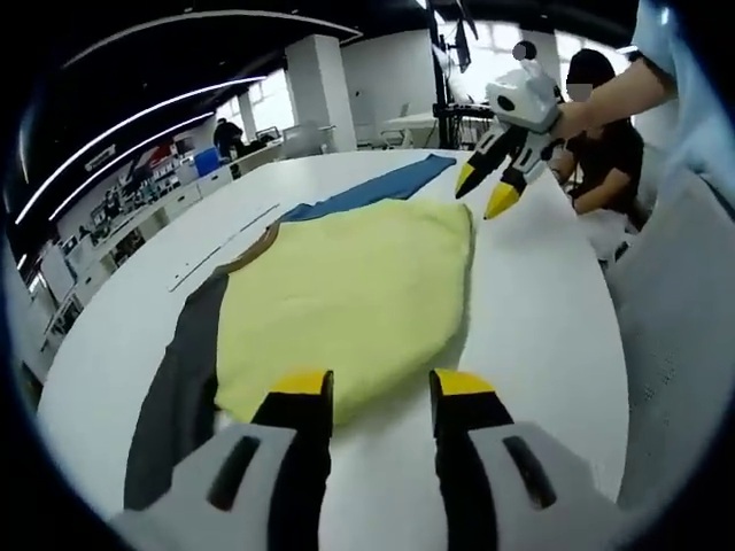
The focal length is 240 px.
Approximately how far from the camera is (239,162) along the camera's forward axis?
2100 mm

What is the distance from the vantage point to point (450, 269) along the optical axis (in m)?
0.207

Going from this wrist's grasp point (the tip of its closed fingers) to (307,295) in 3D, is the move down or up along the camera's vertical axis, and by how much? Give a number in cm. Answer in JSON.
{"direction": "up", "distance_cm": 2.6}

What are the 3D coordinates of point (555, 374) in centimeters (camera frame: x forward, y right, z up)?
(12.6, 12.4, -7.5)

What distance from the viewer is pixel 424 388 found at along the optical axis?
0.144 meters

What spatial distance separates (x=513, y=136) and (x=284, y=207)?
0.419 meters

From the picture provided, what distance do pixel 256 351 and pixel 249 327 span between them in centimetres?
3.3

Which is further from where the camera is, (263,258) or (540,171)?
(263,258)

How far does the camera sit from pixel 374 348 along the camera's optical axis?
0.521ft

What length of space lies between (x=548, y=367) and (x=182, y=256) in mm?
587

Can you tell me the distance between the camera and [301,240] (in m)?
0.312

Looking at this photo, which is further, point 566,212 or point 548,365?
point 566,212

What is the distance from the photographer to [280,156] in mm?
2458

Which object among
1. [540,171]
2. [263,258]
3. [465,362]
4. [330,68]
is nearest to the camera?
[465,362]

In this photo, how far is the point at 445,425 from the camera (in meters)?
0.069

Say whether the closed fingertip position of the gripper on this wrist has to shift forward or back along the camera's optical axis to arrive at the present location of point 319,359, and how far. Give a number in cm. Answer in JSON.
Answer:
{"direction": "forward", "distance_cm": 3.7}

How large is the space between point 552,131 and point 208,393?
440mm

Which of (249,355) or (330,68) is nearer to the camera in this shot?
(249,355)

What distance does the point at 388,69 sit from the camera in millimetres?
3555

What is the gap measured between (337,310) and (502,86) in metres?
0.282

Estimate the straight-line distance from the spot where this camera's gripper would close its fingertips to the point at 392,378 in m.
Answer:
0.029

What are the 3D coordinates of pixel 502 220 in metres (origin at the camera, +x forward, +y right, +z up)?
(0.291, 0.165, 0.065)

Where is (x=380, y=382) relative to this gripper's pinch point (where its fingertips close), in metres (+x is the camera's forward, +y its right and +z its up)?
(0.019, 0.003, -0.022)

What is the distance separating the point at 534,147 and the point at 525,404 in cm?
25.8

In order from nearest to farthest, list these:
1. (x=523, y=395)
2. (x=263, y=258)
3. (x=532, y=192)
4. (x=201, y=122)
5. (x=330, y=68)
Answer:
(x=523, y=395) → (x=263, y=258) → (x=532, y=192) → (x=330, y=68) → (x=201, y=122)

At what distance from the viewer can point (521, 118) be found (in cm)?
19.5

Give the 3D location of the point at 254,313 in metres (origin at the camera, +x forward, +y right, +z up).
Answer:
(0.211, -0.122, -0.043)
